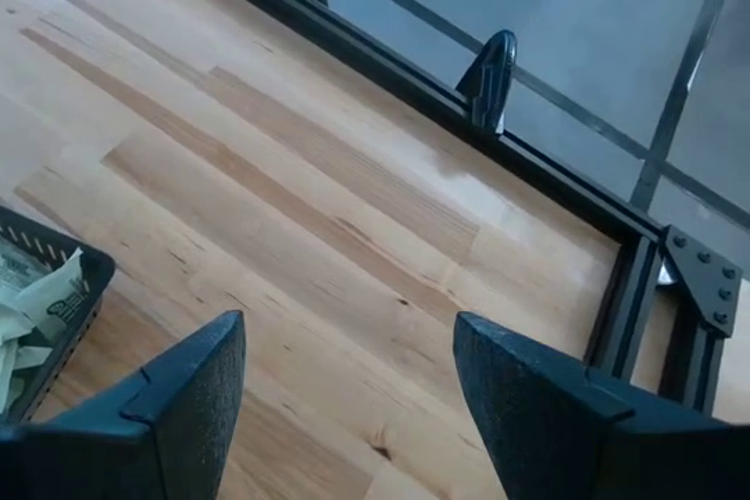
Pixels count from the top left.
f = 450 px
the black frame rail along-axis offset from the gripper tips (cm):
20.5
the black frame rail left/right from fingers (cm; positive means right):
+23.9
